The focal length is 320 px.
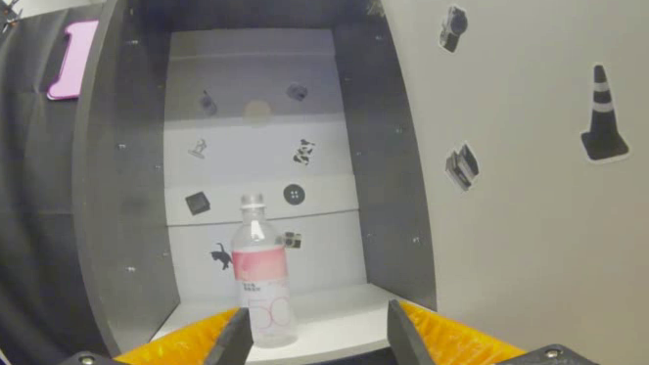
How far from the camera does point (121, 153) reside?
0.327 meters

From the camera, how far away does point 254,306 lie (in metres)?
0.316

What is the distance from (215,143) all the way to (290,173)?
6.25 inches

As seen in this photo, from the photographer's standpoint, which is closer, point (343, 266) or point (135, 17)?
point (135, 17)

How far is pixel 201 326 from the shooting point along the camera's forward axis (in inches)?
4.89

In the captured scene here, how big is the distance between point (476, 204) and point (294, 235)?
38.0cm

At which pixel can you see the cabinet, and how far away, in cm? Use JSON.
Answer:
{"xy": [126, 187], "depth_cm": 33.8}

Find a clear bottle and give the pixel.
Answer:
(262, 285)

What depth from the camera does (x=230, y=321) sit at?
13.6 cm

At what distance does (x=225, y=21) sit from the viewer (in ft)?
1.824

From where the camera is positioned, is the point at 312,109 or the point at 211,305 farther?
the point at 312,109

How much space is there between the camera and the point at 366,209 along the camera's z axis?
0.567 meters

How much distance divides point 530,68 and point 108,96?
1.326ft

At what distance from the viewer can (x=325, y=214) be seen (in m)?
0.595

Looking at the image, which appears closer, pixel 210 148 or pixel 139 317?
pixel 139 317

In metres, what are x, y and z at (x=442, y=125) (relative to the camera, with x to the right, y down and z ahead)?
(0.118, -0.062, 0.290)

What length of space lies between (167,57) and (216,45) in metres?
0.114

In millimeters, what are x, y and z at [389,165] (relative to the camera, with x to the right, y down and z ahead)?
(96, -27, 457)

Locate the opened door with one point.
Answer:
(576,137)

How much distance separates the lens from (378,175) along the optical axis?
1.644 feet
